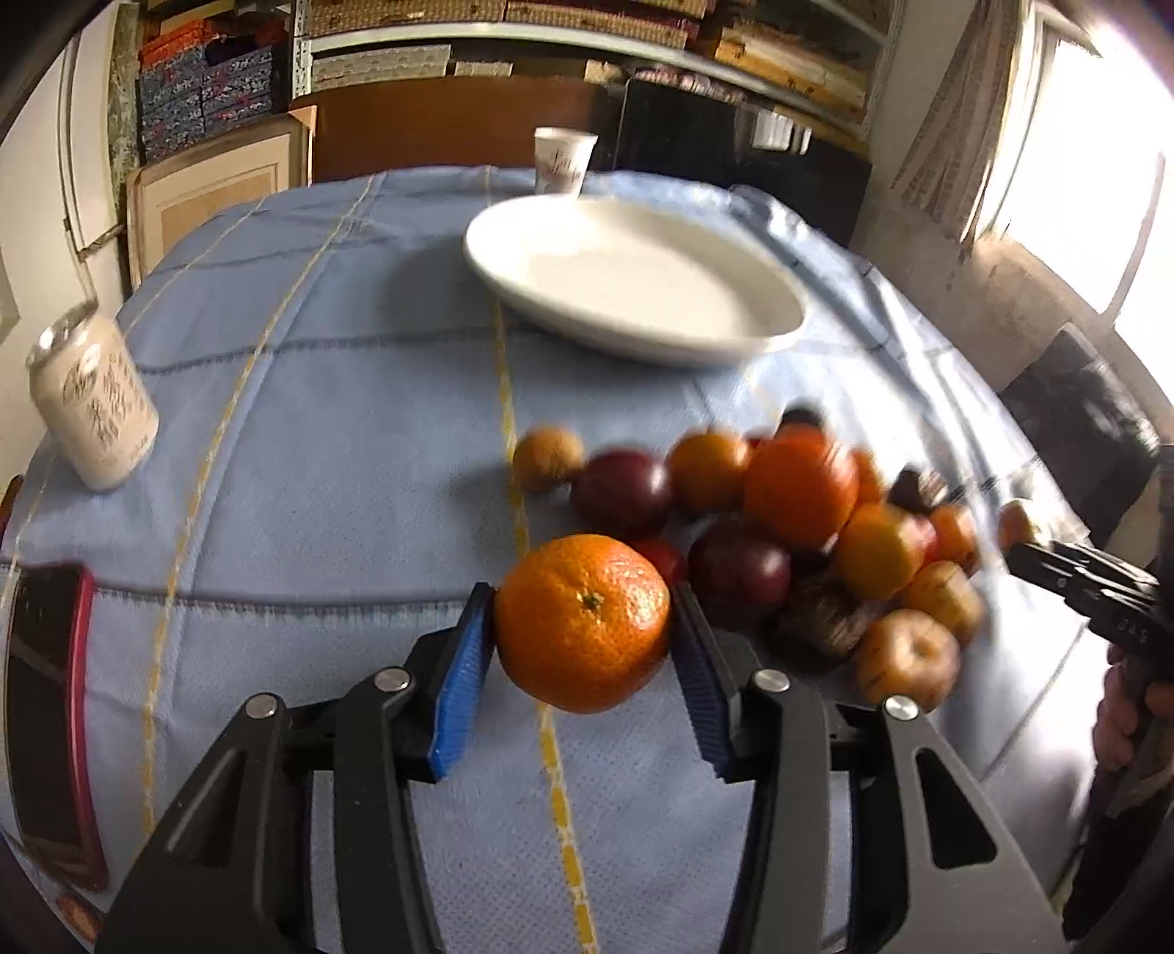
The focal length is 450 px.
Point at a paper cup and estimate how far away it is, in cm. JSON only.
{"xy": [560, 150], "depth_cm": 40.4}
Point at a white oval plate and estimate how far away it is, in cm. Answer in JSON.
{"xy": [621, 276], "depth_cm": 32.7}
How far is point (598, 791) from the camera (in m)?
0.118
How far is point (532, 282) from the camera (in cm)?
29.7
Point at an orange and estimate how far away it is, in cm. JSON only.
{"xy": [580, 614], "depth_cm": 9.6}
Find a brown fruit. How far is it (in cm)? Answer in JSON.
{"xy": [907, 654], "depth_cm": 13.0}
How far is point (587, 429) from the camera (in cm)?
21.9
